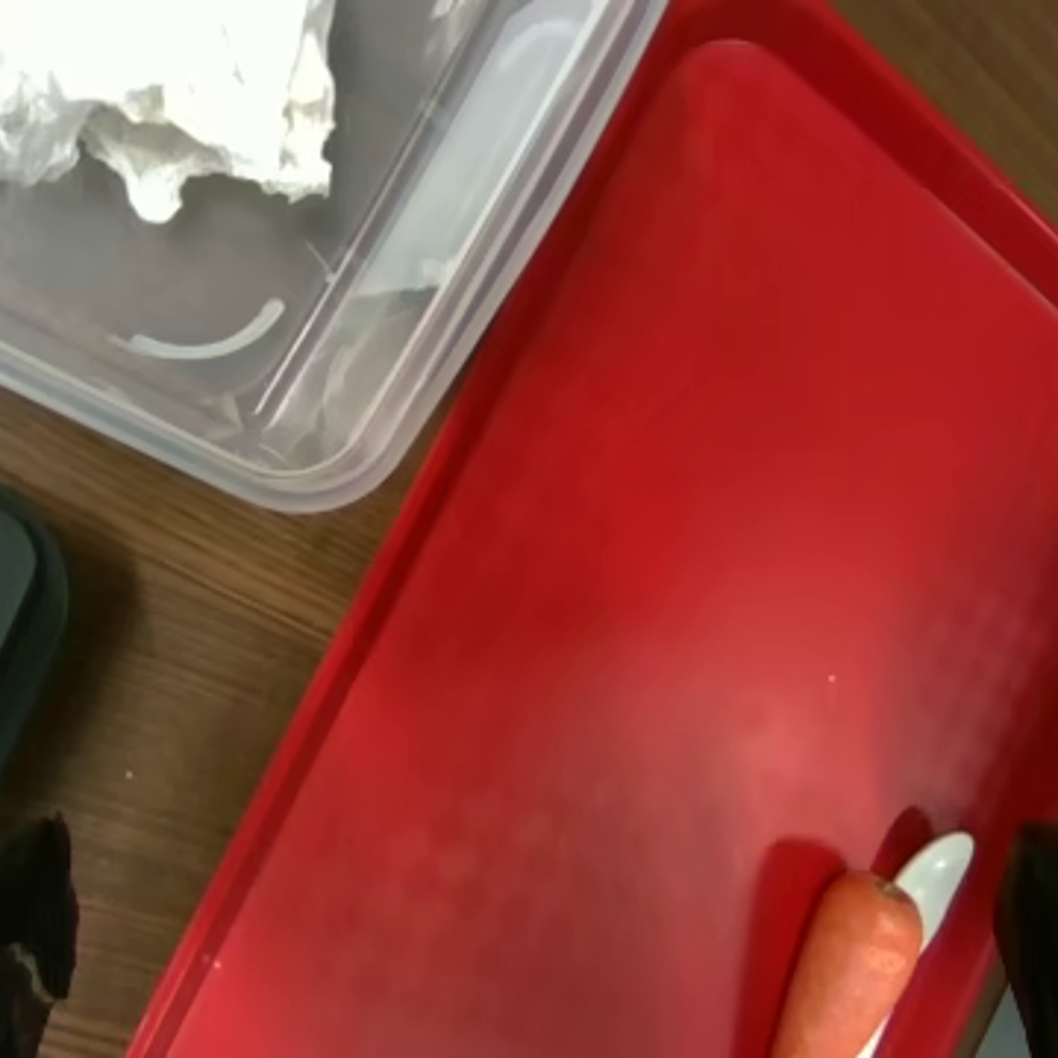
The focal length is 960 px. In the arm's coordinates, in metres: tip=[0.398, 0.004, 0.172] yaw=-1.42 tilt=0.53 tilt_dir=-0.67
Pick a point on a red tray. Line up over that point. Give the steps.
Red tray: at (792, 527)
Where the gripper would land: (276, 587)
Gap right in the picture ≈ 0.172 m
Gap up in the picture ≈ 0.011 m
Picture right, in the arm's axes = (cos(yaw), sin(yaw)) = (cos(-1.42), sin(-1.42)) = (0.150, -0.989)
Picture up, in the arm's axes = (-sin(yaw), cos(yaw)) = (0.989, 0.150)
Move = gap right * picture right + gap up * picture up = 0.172 * (0.150, -0.989) + 0.011 * (0.989, 0.150) = (0.037, -0.168) m
Target = tip + move = (0.398, 0.004) + (0.037, -0.168) = (0.435, -0.164) m
Distance to move = sqrt(0.037^2 + (-0.168)^2) = 0.172 m
Lined up already (within 0.02 m)? 0.172 >= 0.02, so no
